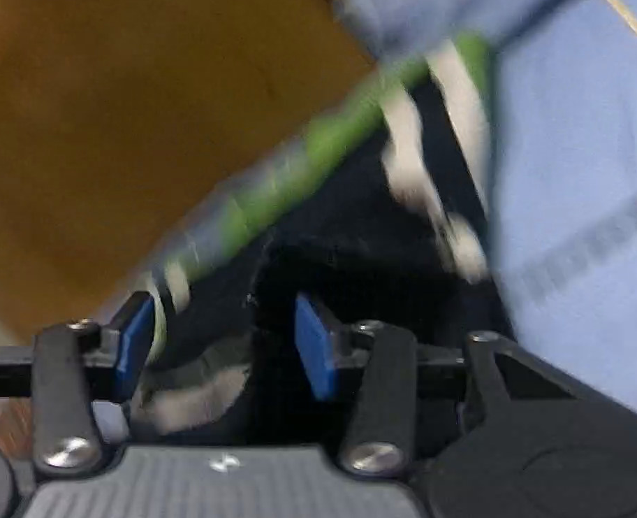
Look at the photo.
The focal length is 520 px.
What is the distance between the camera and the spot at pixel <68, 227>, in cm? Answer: I'd say 57.7 centimeters.
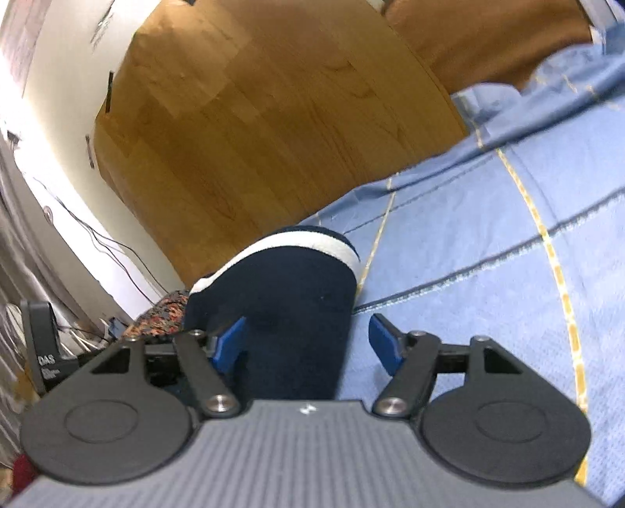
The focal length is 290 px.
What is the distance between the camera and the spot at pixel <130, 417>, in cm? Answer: I'd say 4.5 centimeters.
